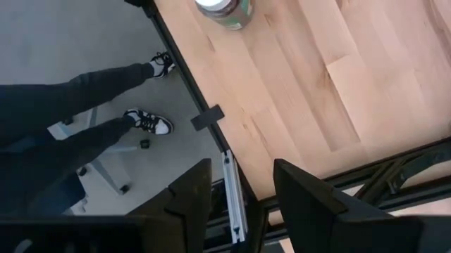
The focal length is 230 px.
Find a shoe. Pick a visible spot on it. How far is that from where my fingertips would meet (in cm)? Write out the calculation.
Where the fingertips would meet: pixel (245, 167), depth: about 10.9 cm
Shoe: pixel (152, 123), depth: about 134.9 cm
Forward = object depth - fingertip depth = 134.9 - 10.9 = 124.0 cm
Right of the fingertips: about -42.9 cm
Down from the fingertips: about -4.9 cm
Straight-line distance = sqrt(forward^2 + right^2 + down^2) = sqrt(124.0^2 + (-42.9)^2 + (-4.9)^2) = 131.3 cm
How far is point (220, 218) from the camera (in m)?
0.43
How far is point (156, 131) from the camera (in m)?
1.35
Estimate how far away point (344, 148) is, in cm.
35.6
